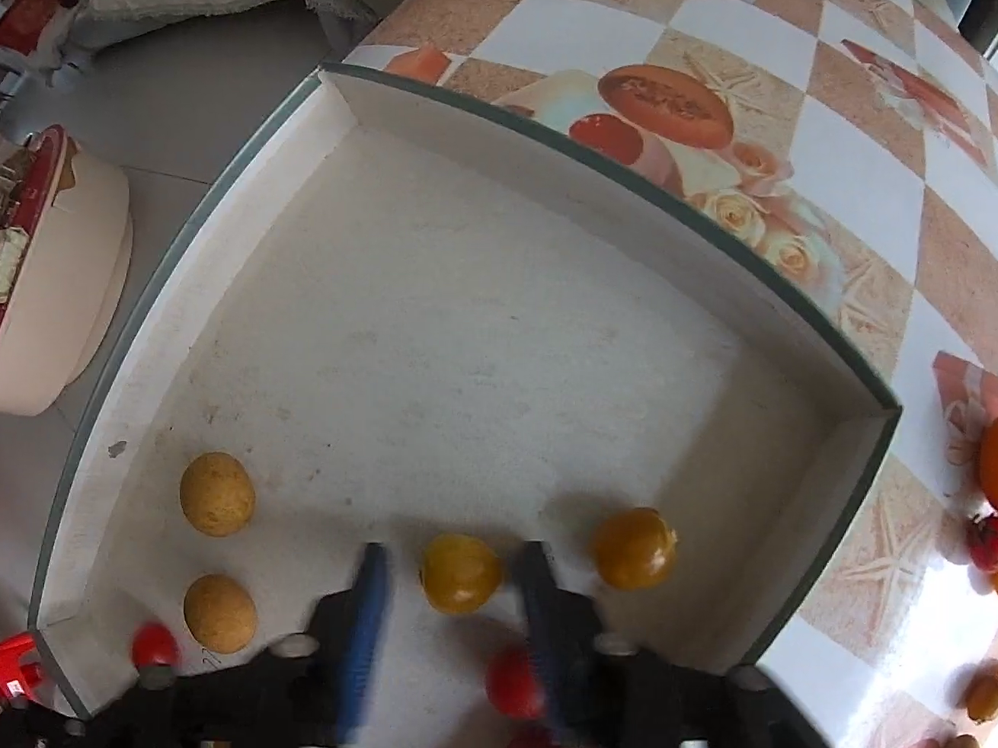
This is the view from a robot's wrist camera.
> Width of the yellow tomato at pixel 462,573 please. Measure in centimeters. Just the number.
2.2
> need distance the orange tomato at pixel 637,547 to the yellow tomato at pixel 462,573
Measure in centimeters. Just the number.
4.4
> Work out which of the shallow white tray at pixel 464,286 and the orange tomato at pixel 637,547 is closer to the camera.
orange tomato
